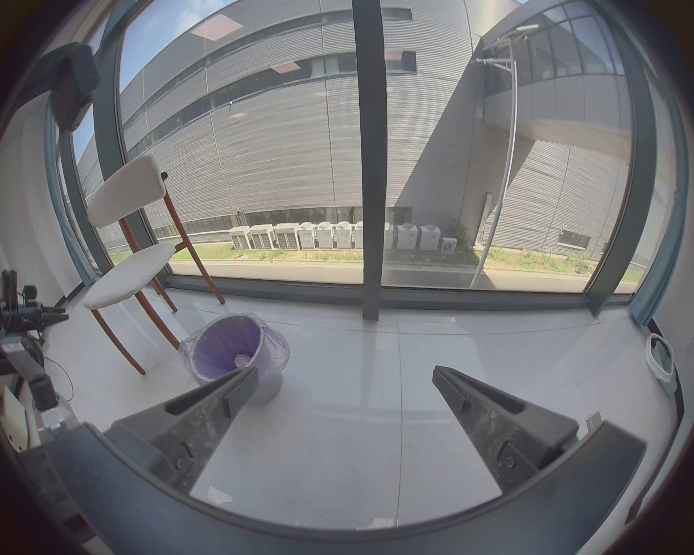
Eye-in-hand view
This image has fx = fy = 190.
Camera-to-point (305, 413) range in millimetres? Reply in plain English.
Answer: Roughly 498 millimeters from the viewpoint.
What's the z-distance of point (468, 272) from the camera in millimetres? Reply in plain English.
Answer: Somewhere near 767 millimeters.
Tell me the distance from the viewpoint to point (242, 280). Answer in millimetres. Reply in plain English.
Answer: Somewhere near 981 millimeters.
